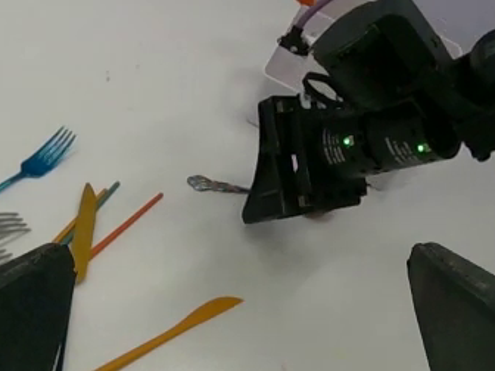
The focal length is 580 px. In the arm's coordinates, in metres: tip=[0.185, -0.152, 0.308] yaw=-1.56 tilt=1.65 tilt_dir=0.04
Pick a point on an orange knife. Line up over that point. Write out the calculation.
Orange knife: pixel (140, 348)
Where the gripper would land: below the picture
Offset right in the picture ≈ 0.005 m
Offset up in the picture ≈ 0.130 m
Picture right, in the arm's axes = (cos(yaw), sin(yaw)) = (cos(-1.56), sin(-1.56)) = (0.011, -1.000)
Picture up, in the arm's axes = (-sin(yaw), cos(yaw)) = (1.000, 0.011)
Move = offset right × picture right + offset up × picture up = 0.005 × (0.011, -1.000) + 0.130 × (1.000, 0.011) = (0.130, -0.004) m
Goal = tip + move = (0.185, -0.152) + (0.130, -0.004) = (0.315, -0.156) m
Length of the move = √(0.130² + (-0.004)²) = 0.130 m
Lined up to begin with (within 0.02 m)? 0.130 ≥ 0.02, so no
